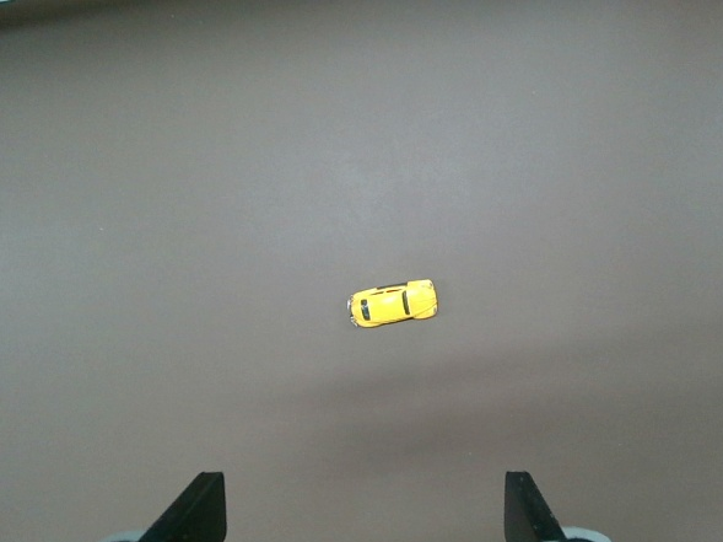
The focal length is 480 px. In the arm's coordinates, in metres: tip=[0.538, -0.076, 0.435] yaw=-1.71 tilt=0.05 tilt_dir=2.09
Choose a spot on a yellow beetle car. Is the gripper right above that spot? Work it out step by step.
Yellow beetle car: at (388, 304)
Where the gripper would land: (401, 311)
Gap right in the image ≈ -0.015 m
Gap up in the image ≈ 0.009 m
Image right, in the arm's axes = (cos(yaw), sin(yaw)) = (cos(-1.71), sin(-1.71)) = (-0.139, -0.990)
Image up, in the arm's axes = (-sin(yaw), cos(yaw)) = (0.990, -0.139)
Move = gap right × image right + gap up × image up = -0.015 × (-0.139, -0.990) + 0.009 × (0.990, -0.139) = (0.011, 0.014) m
Target = tip + move = (0.538, -0.076) + (0.011, 0.014) = (0.549, -0.062) m
Distance to move = √(0.011² + 0.014²) = 0.018 m
Lined up (within 0.02 m)? 0.018 < 0.02, so yes
